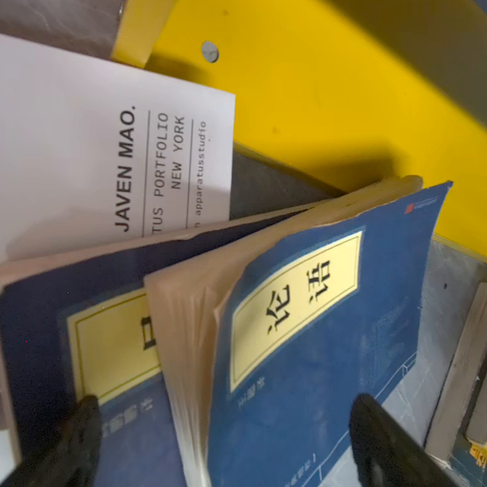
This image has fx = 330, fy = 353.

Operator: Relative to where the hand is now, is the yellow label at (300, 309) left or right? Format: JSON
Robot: {"value": "right"}
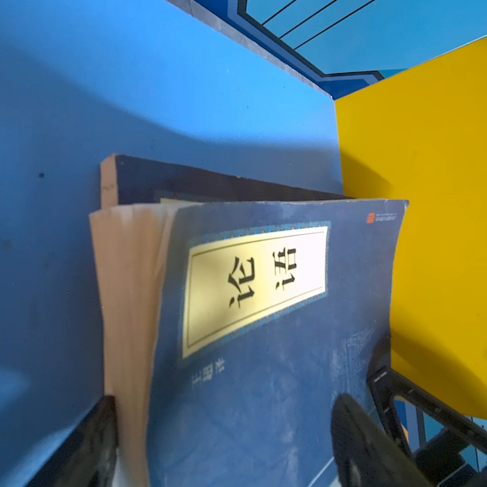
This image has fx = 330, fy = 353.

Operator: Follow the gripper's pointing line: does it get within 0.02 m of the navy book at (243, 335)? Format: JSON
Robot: {"value": true}
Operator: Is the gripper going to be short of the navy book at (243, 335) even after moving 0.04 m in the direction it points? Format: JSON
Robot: {"value": false}
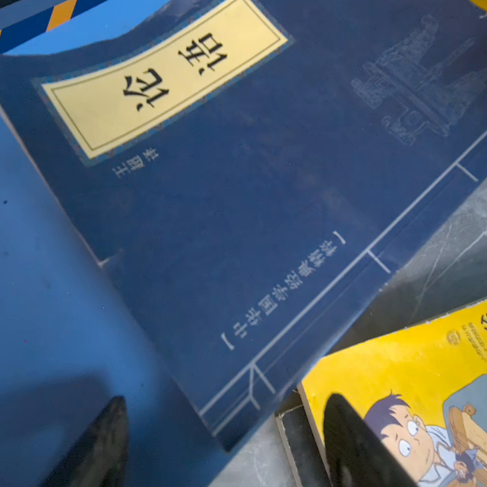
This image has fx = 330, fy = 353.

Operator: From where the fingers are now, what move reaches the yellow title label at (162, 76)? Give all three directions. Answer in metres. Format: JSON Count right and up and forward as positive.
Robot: {"right_m": -0.023, "up_m": 0.079, "forward_m": 0.075}
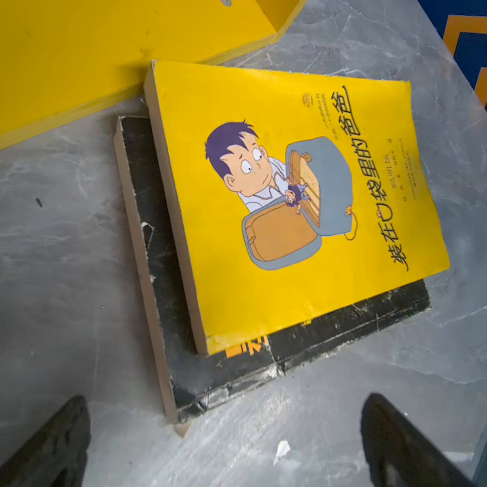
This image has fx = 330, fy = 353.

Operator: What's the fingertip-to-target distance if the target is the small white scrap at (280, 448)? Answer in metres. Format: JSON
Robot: {"value_m": 0.116}
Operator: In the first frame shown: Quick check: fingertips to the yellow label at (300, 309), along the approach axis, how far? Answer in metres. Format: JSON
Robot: {"value_m": 0.050}
